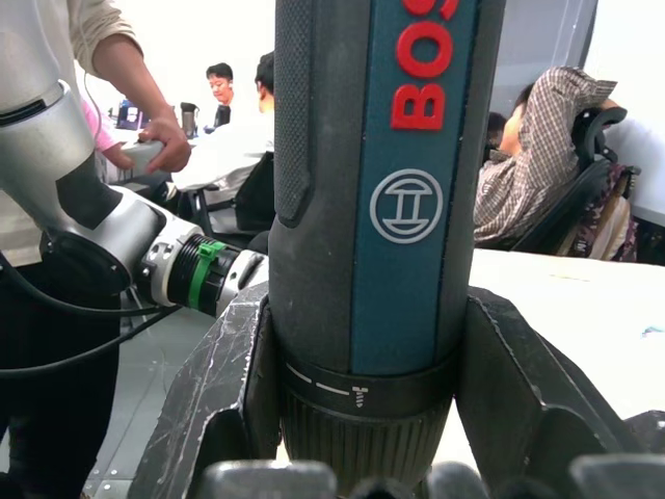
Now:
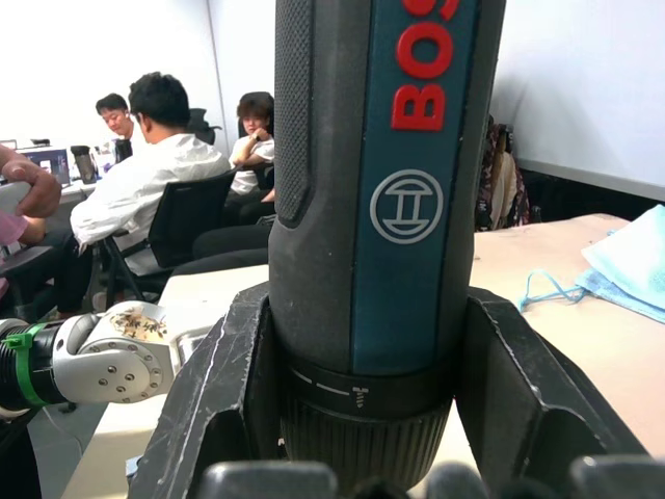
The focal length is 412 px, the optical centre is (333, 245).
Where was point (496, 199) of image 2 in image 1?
[599, 242]
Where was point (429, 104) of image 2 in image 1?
on the gripper
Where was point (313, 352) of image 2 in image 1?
on the gripper
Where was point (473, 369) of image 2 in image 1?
on the gripper
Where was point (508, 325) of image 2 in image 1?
on the gripper
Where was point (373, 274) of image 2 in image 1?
moved
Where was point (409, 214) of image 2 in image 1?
moved
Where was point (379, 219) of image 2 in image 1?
moved
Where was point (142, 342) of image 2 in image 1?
hidden
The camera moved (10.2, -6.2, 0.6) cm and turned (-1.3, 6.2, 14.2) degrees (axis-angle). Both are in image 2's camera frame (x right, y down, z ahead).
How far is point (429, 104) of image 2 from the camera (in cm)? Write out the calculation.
Match in image 1: it moves with the camera, so can't triangulate
Depth ≈ 5.9 cm
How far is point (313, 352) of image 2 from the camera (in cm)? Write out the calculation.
Match in image 1: it moves with the camera, so can't triangulate
Depth ≈ 7.0 cm
